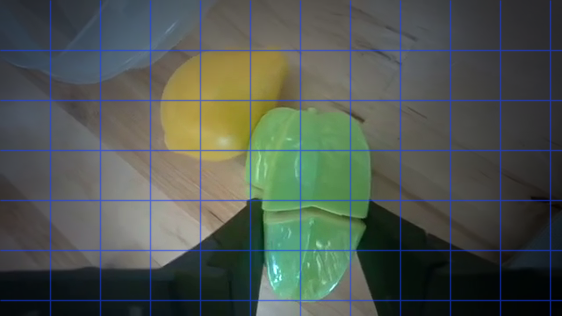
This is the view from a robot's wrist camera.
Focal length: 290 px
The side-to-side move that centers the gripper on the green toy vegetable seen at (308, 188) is 0.3 cm to the left.
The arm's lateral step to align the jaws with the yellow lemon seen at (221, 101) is 3.3 cm to the left.
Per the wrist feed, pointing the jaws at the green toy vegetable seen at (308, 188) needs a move up.
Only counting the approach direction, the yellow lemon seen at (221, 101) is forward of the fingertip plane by 0.7 cm.
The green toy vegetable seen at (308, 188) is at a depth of 8.8 cm.
